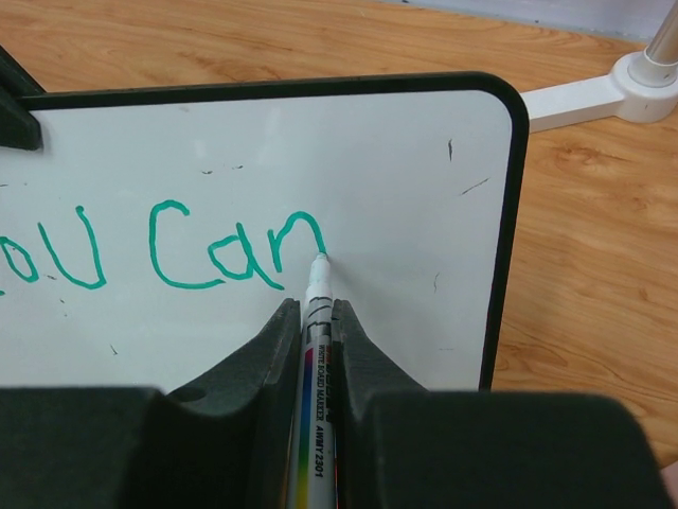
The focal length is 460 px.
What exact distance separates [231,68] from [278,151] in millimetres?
340

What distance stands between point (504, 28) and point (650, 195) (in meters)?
0.220

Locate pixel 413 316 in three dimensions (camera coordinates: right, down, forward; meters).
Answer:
(0.033, 0.027, 0.202)

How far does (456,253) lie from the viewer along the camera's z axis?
18.4cm

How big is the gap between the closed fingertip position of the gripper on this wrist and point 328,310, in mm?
8

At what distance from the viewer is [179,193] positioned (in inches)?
7.20

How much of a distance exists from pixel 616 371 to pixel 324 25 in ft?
1.359

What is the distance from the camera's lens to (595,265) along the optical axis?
326 mm

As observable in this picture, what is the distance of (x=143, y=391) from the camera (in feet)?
0.117

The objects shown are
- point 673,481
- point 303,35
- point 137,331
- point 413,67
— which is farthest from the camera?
point 303,35

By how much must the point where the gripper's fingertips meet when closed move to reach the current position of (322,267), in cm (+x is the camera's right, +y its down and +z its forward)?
(0.0, -1.4, 2.8)

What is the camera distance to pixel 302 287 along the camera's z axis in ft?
0.660

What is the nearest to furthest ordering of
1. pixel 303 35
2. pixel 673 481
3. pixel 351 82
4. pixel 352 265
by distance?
pixel 351 82
pixel 352 265
pixel 673 481
pixel 303 35

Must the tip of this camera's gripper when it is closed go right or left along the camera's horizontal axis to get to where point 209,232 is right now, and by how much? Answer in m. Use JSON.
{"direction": "left", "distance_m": 0.048}

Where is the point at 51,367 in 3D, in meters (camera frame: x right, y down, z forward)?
(-0.156, 0.061, 0.244)

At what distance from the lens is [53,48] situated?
50.7cm

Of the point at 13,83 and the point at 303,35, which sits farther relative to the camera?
the point at 303,35

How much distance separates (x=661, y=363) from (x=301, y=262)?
0.253 metres

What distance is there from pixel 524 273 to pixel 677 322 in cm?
10.1

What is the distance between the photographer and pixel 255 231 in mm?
188

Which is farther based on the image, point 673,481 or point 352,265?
point 673,481

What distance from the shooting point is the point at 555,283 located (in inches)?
12.72

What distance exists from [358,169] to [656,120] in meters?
0.339

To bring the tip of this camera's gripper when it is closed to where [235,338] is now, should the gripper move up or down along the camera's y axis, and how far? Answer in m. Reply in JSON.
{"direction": "down", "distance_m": 0.022}

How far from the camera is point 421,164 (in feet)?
0.545

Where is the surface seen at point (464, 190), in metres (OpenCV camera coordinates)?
(0.047, -0.024, 0.169)

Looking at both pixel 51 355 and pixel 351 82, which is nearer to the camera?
pixel 351 82
